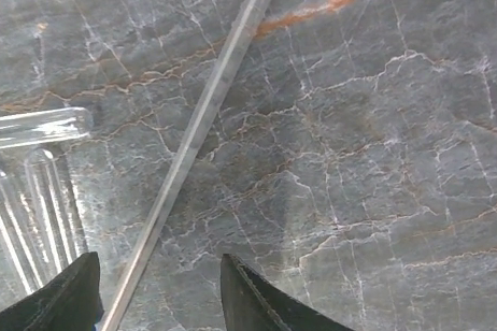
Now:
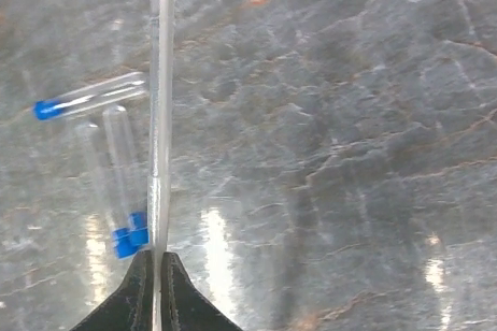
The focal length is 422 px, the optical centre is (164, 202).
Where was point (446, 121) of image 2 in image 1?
[455, 209]
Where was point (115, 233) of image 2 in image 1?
hidden
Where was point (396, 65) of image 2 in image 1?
[411, 140]
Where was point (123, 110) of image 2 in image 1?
[51, 156]
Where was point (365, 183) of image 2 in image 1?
[365, 268]
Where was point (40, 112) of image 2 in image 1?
out of view
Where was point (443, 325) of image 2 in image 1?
out of view
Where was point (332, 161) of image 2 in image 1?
[331, 242]
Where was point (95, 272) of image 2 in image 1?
out of view
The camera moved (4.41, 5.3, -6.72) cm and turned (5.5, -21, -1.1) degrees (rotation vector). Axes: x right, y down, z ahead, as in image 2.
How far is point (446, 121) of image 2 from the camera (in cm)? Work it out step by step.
Match in image 1: (455, 209)
Lens distortion: small
With the camera's turn undone = (455, 209) rotated by (-5.5, 21, 1.1) degrees = (784, 273)
Parallax in x = 784 - 446 = 338 px
Pixels from centre = 784 - 164 = 620 px
Depth = (focal length × move right - pixels from centre × move ahead) / parallax = (422 × 4.41 - 620 × (-6.72)) / 338 = (1861.02 - (-4166.4)) / 338 = 6027.42 / 338 = 17.8 cm
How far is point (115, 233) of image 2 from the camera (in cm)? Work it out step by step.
Match in image 1: hidden, so can't triangulate
Depth ≈ 25.7 cm
